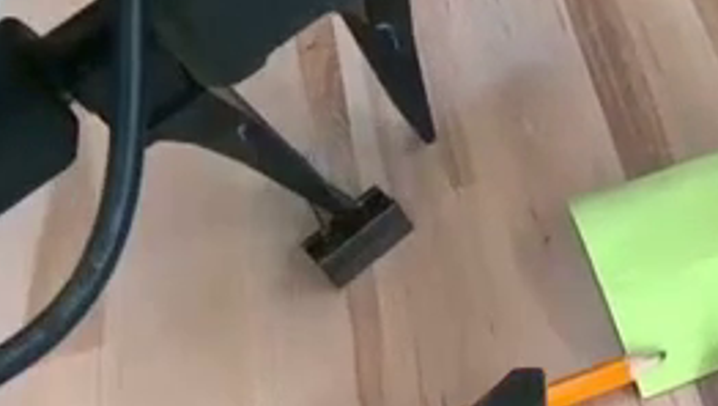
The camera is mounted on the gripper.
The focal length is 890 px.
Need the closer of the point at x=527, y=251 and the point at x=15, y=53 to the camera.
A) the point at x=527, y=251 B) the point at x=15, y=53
B) the point at x=15, y=53

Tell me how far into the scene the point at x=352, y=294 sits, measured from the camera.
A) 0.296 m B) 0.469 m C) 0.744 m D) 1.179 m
A) 0.296 m

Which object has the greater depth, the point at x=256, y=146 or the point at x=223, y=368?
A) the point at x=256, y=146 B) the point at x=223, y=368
B) the point at x=223, y=368

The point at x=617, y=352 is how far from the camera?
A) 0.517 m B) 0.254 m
B) 0.254 m

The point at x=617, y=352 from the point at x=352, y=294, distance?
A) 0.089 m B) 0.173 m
A) 0.089 m

